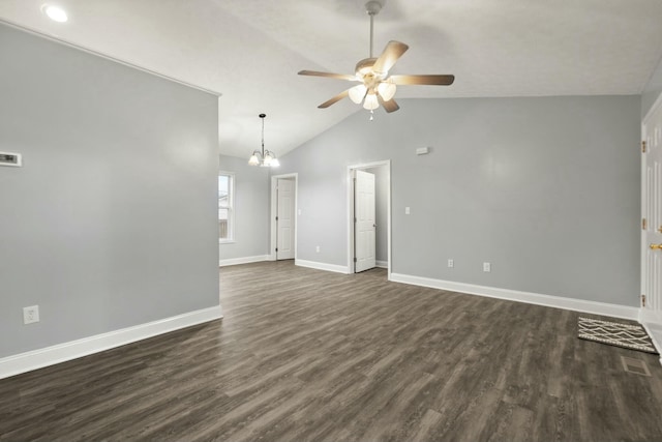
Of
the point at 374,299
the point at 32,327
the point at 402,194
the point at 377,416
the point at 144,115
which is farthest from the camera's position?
the point at 402,194

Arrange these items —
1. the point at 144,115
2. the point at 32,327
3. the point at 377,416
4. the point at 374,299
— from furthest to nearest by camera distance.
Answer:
the point at 374,299
the point at 144,115
the point at 32,327
the point at 377,416

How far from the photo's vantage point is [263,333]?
3043 millimetres

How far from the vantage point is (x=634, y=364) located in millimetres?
2404

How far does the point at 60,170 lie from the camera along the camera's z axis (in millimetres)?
2523

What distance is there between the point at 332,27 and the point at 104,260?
3044 millimetres

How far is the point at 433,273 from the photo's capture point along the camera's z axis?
4.89 meters

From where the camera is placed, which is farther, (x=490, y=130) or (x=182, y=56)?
(x=490, y=130)

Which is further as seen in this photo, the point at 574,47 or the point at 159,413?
the point at 574,47

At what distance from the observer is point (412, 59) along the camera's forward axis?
3283 millimetres

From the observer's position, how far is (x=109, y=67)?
9.01 ft

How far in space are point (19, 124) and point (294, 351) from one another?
2821 mm

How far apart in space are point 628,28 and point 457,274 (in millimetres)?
3301

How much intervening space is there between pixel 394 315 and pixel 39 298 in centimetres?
333

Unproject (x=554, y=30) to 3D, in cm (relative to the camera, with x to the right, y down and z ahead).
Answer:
(173, -147, 234)

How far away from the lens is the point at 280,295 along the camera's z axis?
14.6ft

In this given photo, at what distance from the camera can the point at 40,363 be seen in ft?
7.88

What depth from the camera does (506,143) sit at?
4.19 metres

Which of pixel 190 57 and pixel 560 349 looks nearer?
pixel 560 349

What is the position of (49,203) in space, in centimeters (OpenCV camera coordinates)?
(-229, -14, 247)

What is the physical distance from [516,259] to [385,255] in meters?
3.10

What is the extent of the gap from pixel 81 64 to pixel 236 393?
297 cm

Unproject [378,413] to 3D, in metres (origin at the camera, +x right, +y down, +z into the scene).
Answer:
(0.28, 1.15, 1.82)
